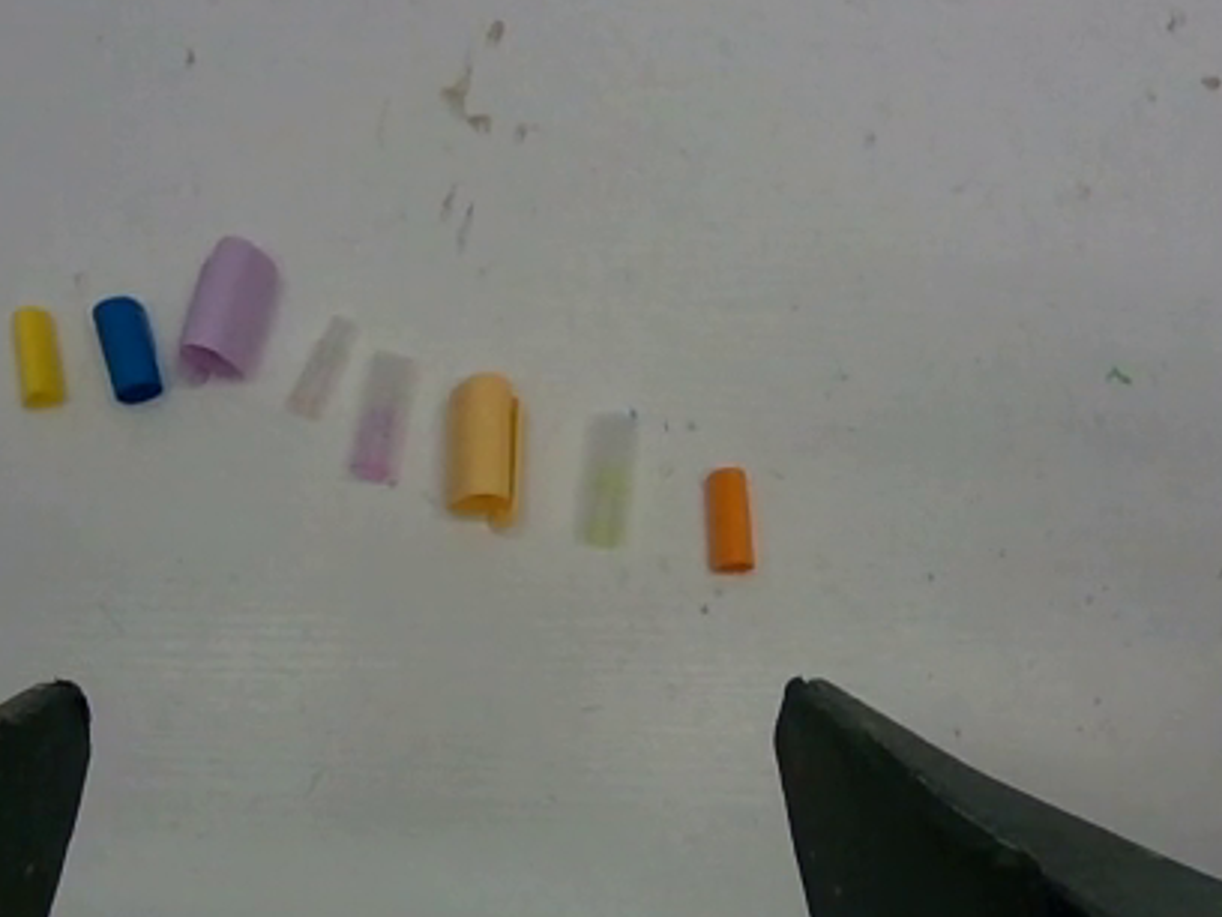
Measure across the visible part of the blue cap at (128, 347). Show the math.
True size ≈ 3.4 cm
Edge pixels: (114, 296), (143, 400)
Size in the image = √((143 - 114)² + (400 - 296)²) = 108 px
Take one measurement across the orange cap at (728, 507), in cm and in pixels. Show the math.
True size ≈ 3.1 cm
Edge pixels: (727, 468), (731, 570)
Size in the image = √((731 - 727)² + (570 - 468)²) = 102 px
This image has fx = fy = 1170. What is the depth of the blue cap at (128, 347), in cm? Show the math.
Distance from the camera = focal length · true size / size in the image = 1170 · 3.4 / 108 = 36.8 cm
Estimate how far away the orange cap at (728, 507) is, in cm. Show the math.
Distance from the camera = focal length · true size / size in the image = 1170 · 3.1 / 102 = 35.6 cm
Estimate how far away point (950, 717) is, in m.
0.342
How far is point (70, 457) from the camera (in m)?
0.358
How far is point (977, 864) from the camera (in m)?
0.092
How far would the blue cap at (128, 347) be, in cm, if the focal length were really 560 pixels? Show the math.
Distance from the camera = focal length · true size / size in the image = 560 · 3.4 / 108 = 17.6 cm
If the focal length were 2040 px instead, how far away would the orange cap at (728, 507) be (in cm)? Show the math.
Distance from the camera = focal length · true size / size in the image = 2040 · 3.1 / 102 = 62.0 cm
